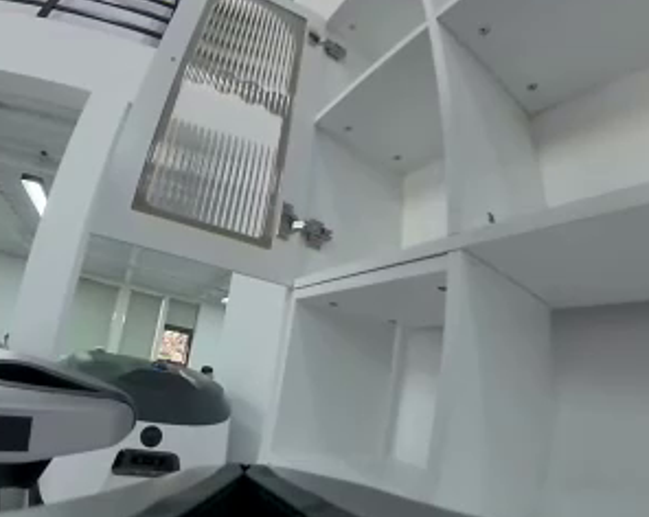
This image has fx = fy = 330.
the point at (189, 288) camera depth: 4.820 m.
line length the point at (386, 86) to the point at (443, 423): 0.483 m.
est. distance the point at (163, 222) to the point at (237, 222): 0.110 m.
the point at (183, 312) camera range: 4.872 m.
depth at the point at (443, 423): 0.248 m.
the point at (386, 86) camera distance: 0.516 m.
